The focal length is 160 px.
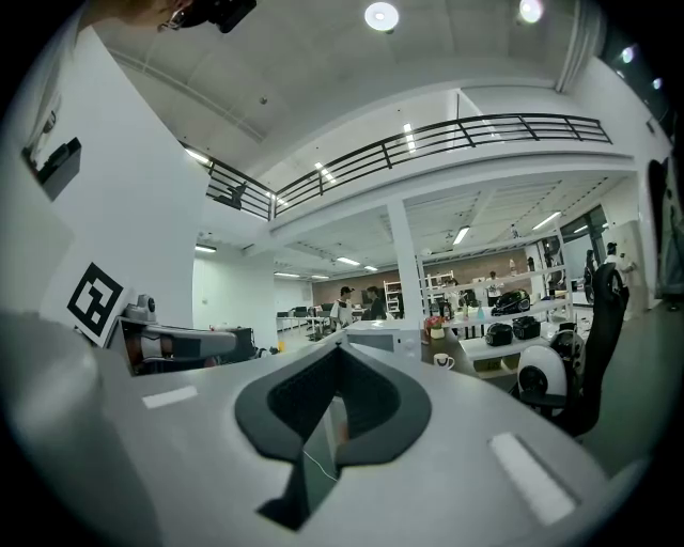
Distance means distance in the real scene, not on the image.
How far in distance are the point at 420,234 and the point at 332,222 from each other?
2.452 meters

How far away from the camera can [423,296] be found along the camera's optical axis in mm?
1698

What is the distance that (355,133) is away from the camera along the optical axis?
3883 millimetres

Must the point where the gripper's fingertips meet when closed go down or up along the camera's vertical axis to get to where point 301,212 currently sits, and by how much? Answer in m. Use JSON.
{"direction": "up", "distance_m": 0.969}

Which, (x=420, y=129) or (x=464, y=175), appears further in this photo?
(x=420, y=129)

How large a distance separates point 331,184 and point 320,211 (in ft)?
2.377

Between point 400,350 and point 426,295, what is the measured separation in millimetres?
1172

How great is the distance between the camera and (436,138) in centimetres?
182.6

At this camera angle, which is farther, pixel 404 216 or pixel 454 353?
pixel 404 216

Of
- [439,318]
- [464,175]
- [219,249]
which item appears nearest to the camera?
[439,318]

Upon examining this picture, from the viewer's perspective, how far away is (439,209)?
255.4 cm

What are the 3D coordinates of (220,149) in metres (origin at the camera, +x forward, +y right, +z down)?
(3.354, -3.427, -3.455)

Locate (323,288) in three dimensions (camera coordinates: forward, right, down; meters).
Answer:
(5.922, -0.620, 0.741)

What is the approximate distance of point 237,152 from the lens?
11.915 ft

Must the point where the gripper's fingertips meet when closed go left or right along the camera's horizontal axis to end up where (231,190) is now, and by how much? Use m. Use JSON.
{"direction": "left", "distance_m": 2.030}

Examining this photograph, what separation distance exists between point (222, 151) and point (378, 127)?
455.4cm

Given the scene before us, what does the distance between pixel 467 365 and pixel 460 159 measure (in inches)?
82.56

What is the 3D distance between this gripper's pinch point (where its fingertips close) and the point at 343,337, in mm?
841

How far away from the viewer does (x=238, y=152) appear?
3.647 meters

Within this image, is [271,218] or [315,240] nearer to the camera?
[271,218]

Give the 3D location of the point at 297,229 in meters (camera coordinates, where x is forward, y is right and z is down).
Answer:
(2.594, -0.704, -0.665)

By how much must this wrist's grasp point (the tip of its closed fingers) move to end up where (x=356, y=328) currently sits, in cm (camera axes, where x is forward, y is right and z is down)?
(78.2, 10.1, 28.8)

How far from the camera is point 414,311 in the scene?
5.473 ft

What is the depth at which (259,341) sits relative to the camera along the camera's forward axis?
3525mm

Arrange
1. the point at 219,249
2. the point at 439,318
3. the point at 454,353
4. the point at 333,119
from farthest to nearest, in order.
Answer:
the point at 219,249 > the point at 333,119 > the point at 439,318 > the point at 454,353

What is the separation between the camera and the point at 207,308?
2.658 meters

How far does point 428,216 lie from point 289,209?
2.780m
